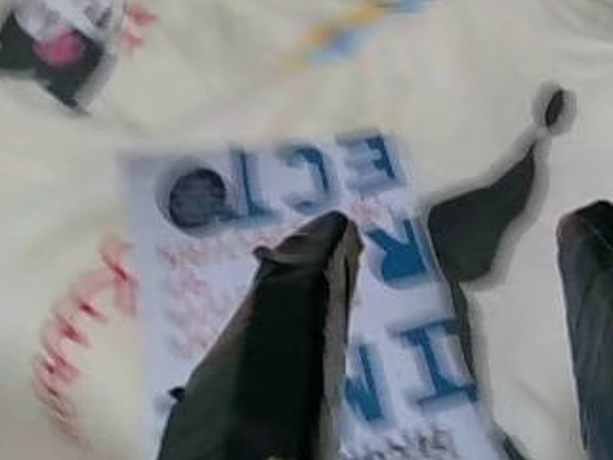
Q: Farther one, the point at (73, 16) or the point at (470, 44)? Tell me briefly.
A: I'd go with the point at (73, 16).
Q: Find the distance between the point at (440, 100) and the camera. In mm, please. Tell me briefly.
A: That's 370 millimeters.
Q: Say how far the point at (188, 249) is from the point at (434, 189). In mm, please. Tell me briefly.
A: I get 119 millimeters.
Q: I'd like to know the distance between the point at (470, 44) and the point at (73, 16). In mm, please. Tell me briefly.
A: Roughly 458 millimeters.
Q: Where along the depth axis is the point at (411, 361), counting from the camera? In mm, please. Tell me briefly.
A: 313 millimeters from the camera.
